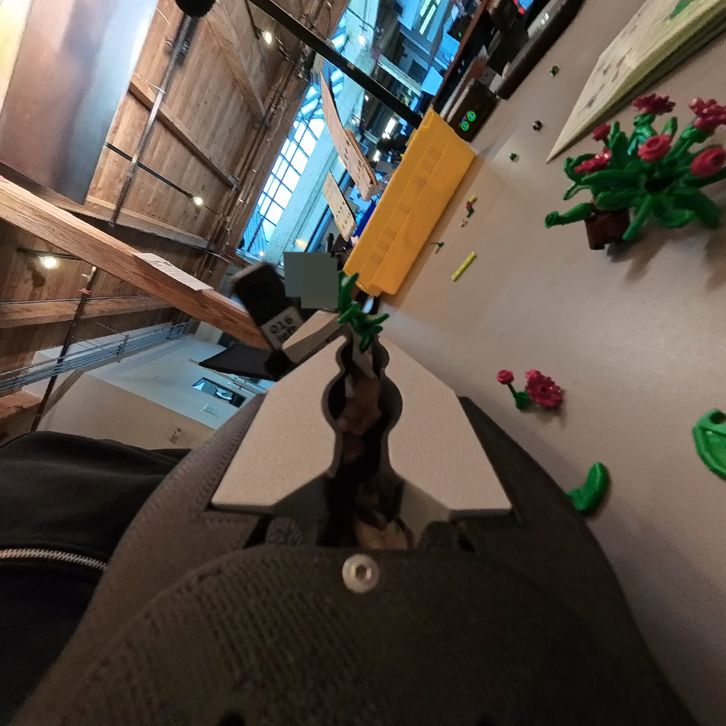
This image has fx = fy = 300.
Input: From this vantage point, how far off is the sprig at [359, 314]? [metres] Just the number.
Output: 0.151
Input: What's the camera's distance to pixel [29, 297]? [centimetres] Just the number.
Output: 307.7
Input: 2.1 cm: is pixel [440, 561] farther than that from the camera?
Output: yep
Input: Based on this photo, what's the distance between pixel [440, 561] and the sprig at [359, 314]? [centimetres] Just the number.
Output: 11.6
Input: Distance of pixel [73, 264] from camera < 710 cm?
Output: yep
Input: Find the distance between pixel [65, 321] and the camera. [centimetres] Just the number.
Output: 357.1
